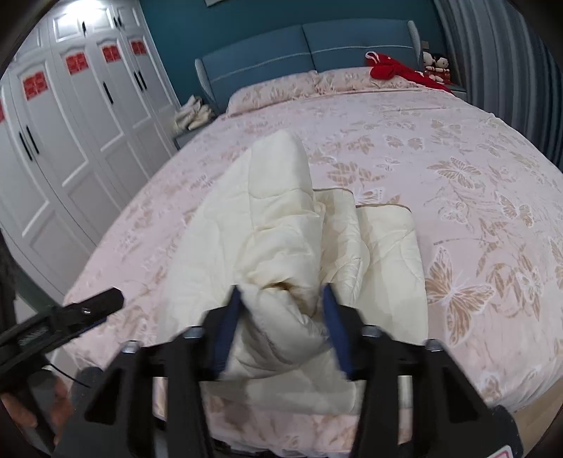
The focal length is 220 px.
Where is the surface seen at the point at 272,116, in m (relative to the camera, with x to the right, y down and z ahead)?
(-0.051, -0.630, 1.020)

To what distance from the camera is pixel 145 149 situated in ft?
4.785

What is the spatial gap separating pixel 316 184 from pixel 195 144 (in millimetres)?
929

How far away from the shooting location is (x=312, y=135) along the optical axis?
67.2 centimetres

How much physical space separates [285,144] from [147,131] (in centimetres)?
188.0

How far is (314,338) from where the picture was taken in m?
0.105

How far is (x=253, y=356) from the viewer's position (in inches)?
3.98

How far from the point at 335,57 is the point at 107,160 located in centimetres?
185.1

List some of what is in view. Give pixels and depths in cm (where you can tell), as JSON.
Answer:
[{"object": "blue headboard", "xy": [306, 46]}, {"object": "red garment", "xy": [391, 67], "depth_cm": 98.7}]

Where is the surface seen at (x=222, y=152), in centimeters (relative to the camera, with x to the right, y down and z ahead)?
(-23.9, -34.2, 80.8)

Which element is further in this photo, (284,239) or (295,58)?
(295,58)

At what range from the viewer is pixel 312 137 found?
0.657 meters

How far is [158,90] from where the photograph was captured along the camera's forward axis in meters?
1.505

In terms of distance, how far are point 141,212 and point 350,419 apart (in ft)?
2.569

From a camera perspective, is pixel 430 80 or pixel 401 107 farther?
pixel 430 80

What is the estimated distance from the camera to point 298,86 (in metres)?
1.199

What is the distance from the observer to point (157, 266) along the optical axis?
413 mm

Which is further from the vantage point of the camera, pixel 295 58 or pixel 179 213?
pixel 295 58
